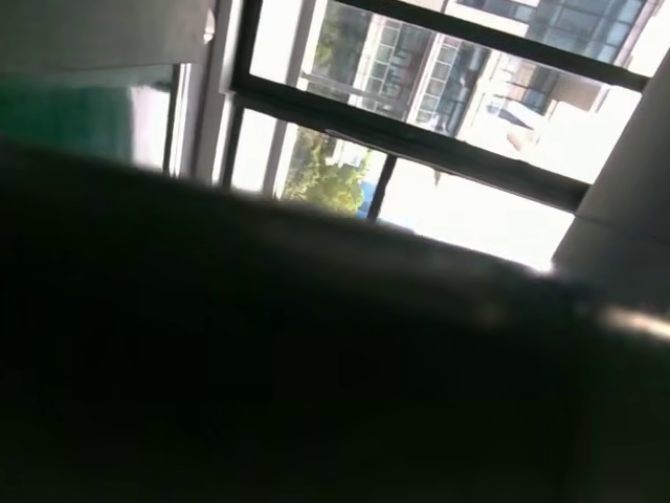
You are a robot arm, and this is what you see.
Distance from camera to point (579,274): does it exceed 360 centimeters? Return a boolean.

False

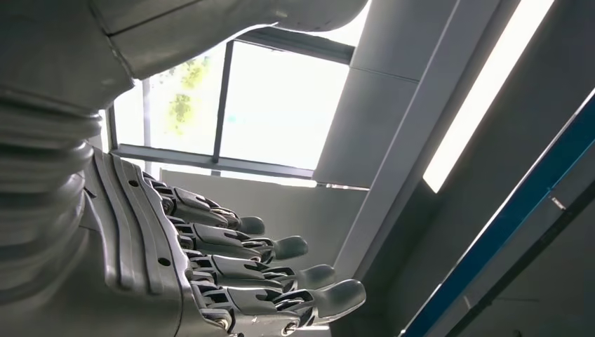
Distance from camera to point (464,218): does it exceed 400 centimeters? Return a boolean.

False

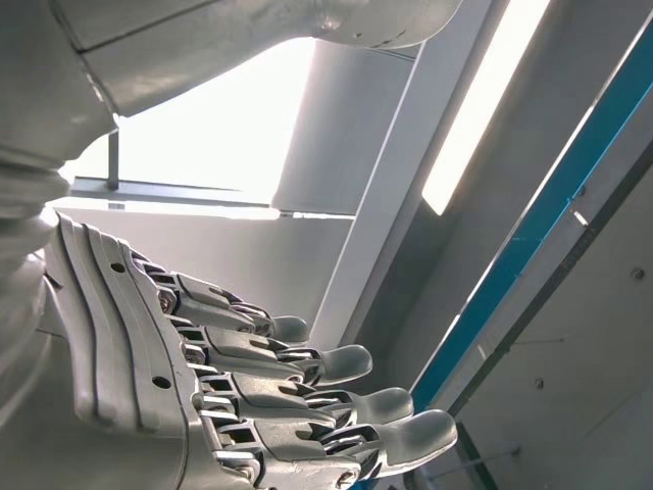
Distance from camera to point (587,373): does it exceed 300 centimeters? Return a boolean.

False

